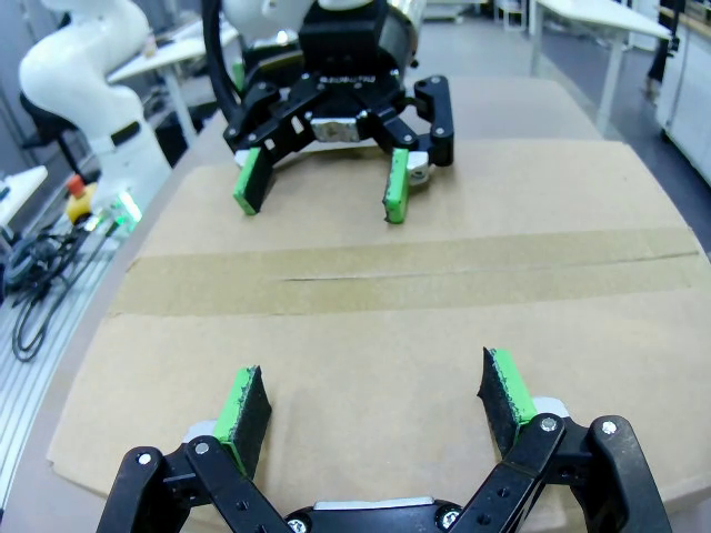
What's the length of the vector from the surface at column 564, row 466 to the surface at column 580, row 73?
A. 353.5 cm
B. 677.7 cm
A
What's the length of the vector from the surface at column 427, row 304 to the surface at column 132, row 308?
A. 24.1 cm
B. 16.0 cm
B
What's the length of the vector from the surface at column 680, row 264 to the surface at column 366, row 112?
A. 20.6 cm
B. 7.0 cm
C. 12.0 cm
A
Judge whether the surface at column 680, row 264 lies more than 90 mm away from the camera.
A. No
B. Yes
B
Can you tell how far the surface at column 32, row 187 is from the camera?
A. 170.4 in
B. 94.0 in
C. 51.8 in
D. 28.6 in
D
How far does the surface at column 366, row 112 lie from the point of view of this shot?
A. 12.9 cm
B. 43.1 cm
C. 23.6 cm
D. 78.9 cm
C
